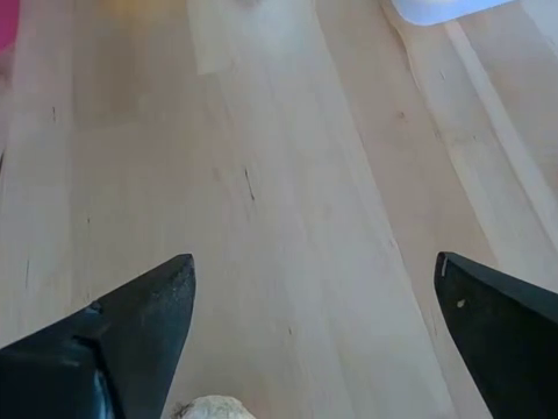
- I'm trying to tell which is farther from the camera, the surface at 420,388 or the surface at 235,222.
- The surface at 235,222 is further away.
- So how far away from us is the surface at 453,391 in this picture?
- The surface at 453,391 sits about 18.1 cm away.
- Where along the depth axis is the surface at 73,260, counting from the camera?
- Its depth is about 22.3 cm.
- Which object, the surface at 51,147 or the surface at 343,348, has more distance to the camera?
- It's the surface at 51,147.
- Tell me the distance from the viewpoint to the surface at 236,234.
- The depth is 22.0 cm.
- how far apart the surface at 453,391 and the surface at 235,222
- My estimate is 14.2 cm.
